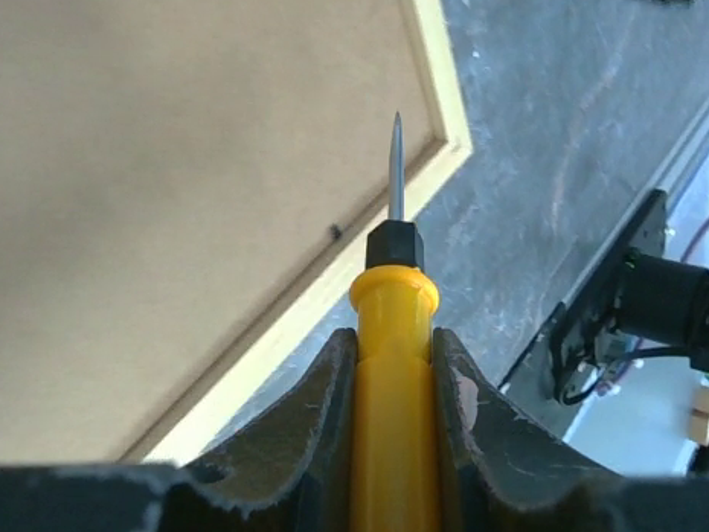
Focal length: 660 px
Taking depth into account, what's the distance between the spot at pixel (593, 264) and the spot at pixel (357, 174) (inches)? Digits only.
=> 11.3
Which is at less depth: the spot at pixel (497, 476) or the spot at pixel (38, 415)?
=> spot at pixel (497, 476)
Depth to the spot at pixel (256, 259), please. Use inches. Digits only.
=> 8.5
Which is further off, the spot at pixel (593, 264) or the spot at pixel (357, 174)?
=> spot at pixel (593, 264)
Guess how far the spot at pixel (23, 339) is from the lens. Use inches. Digits only.
=> 6.5
Find the depth of the spot at pixel (253, 48). Use inches. Digits only.
=> 7.7
